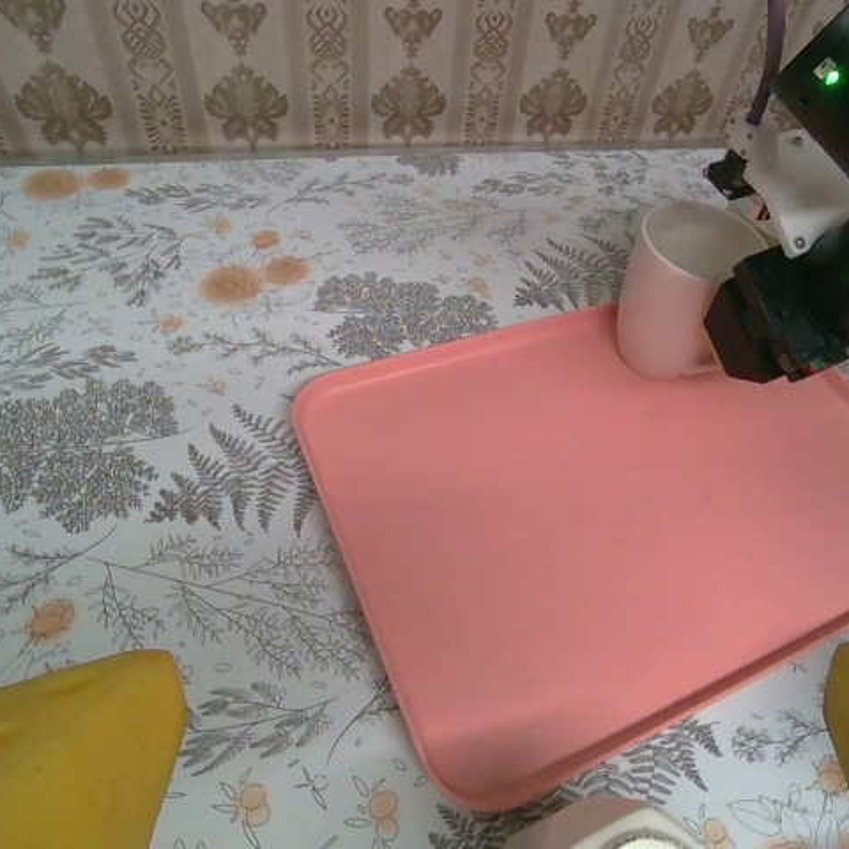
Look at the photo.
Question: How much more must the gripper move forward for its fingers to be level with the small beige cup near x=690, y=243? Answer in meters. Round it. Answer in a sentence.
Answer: In the gripper's forward direction, the gap from the tips to the small beige cup near x=690, y=243 measures 0.39 meters.

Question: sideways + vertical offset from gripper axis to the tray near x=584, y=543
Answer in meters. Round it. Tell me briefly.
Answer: Move 0.05 meters to the right and 0.16 meters down.

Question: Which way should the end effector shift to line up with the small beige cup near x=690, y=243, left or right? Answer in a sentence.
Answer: To center on the small beige cup near x=690, y=243, the arm must translate right.

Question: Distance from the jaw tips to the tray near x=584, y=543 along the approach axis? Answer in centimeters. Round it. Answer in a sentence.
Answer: Along the gripper's pointing direction, the tray near x=584, y=543 lies ahead of the fingertips by 26 centimeters.

